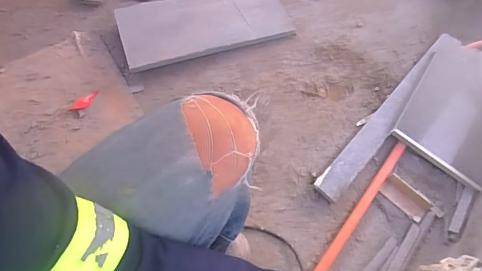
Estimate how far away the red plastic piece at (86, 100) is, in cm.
85.8
